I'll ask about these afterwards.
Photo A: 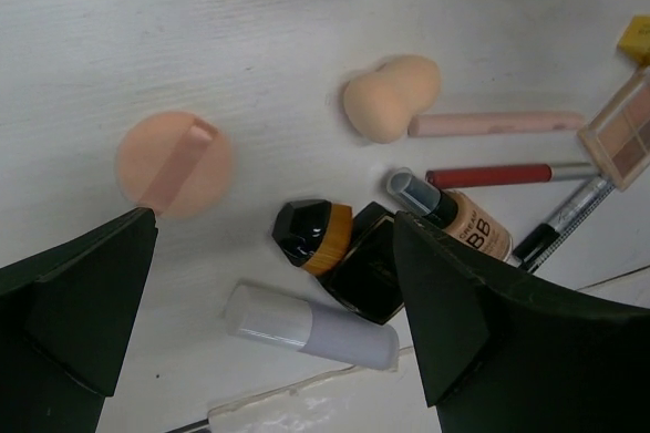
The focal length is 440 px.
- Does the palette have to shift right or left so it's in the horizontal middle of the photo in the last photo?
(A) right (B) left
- (B) left
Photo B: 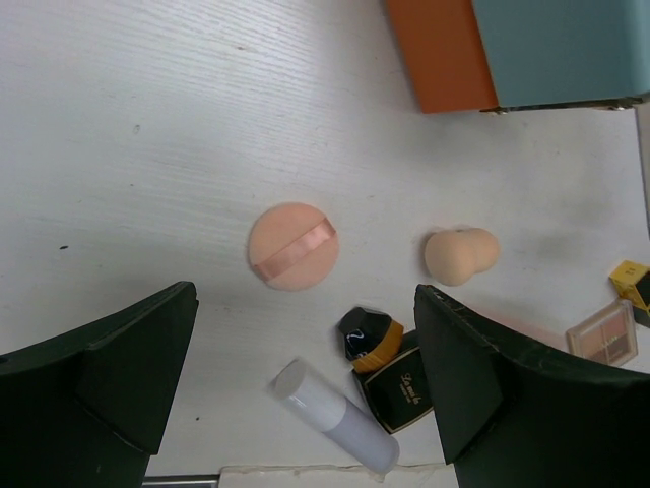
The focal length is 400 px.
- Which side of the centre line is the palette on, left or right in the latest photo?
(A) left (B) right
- (B) right
